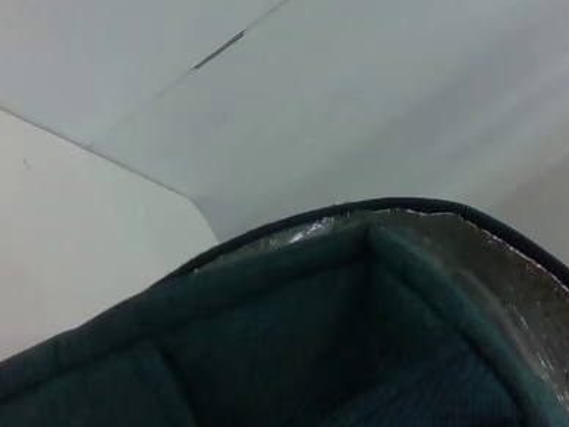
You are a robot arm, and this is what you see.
[INFO] pixel (261,37) distance from pixel (497,53) (meters): 0.38
[INFO] pixel (490,153)/pixel (35,44) closer to camera: pixel (35,44)
[INFO] nearer of pixel (74,311) and pixel (40,115): pixel (74,311)
[INFO] distance from camera to pixel (19,279) (meters): 0.45
